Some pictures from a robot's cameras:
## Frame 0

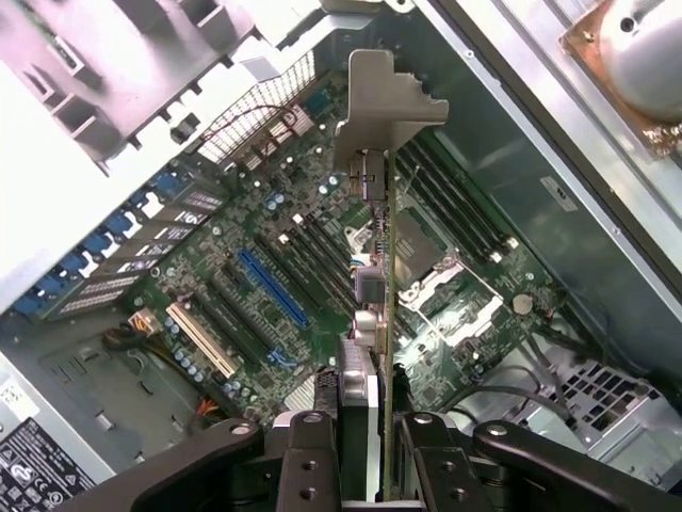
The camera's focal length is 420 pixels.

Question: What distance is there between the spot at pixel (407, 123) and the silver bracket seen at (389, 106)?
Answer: Looks like 0.3 inches.

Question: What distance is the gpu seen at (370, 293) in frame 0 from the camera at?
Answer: I'd estimate 5.6 inches.

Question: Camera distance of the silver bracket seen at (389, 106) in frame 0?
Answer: The depth is 4.3 inches.

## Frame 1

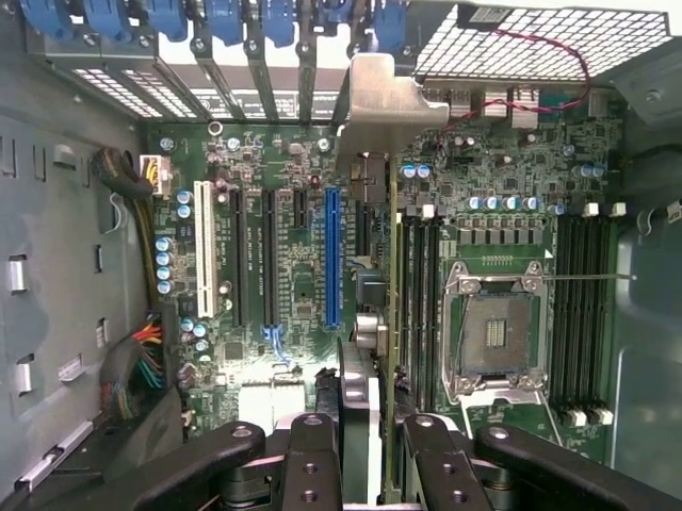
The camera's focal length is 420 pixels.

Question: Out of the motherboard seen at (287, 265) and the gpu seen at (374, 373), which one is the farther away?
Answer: The motherboard, I'd say.

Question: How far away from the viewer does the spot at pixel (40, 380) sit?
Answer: About 6.5 inches from the camera.

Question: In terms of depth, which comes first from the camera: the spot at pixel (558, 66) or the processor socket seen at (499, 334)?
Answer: I'd say the spot at pixel (558, 66).

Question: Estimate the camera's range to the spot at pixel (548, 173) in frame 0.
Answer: Its depth is about 10.3 inches.

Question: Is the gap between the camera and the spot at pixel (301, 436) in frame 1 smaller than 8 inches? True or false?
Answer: True

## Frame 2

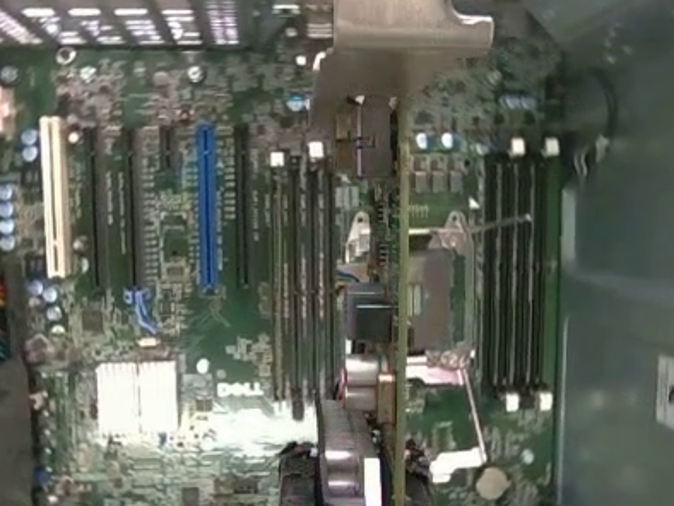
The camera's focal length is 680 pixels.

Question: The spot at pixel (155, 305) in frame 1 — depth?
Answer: Looks like 10.6 inches.

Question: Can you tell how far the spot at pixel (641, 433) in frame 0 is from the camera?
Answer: 12.8 inches.

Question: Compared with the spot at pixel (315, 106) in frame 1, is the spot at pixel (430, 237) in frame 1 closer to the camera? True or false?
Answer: False

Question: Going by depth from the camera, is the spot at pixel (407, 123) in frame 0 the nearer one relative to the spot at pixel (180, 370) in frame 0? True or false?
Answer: True

